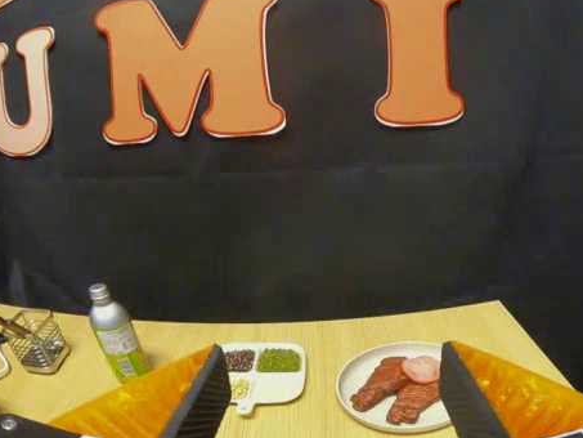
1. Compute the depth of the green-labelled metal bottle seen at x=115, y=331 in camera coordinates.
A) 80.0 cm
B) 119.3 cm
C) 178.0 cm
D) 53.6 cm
D
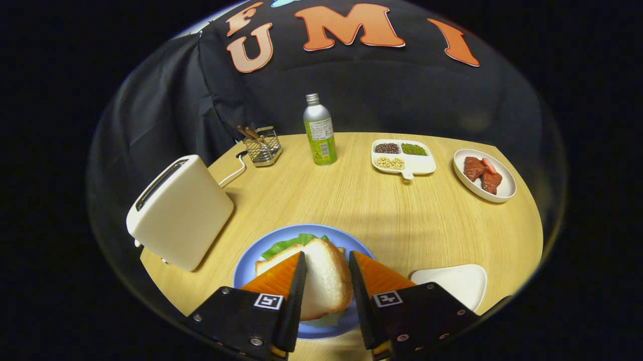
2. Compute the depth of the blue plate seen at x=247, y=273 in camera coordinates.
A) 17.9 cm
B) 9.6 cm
A
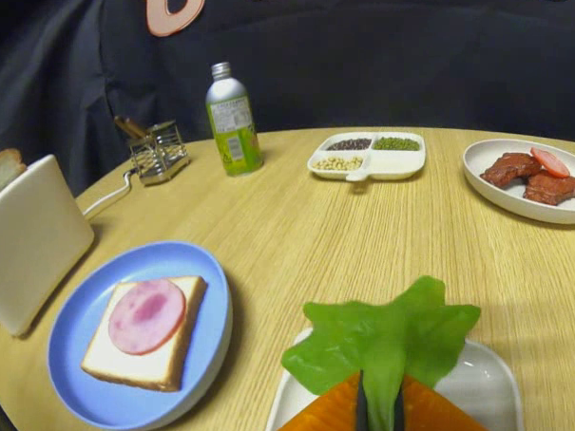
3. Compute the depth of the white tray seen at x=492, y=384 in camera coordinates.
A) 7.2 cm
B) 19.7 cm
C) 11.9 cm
C
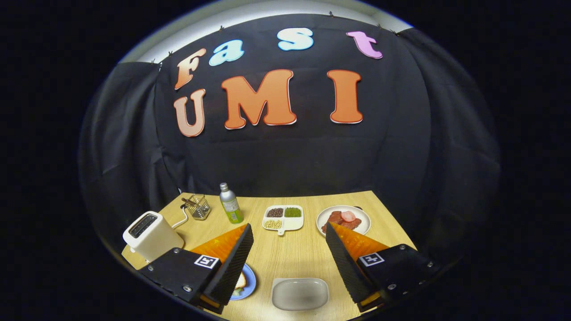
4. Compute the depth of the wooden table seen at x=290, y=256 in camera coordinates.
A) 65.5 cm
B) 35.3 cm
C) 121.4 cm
B
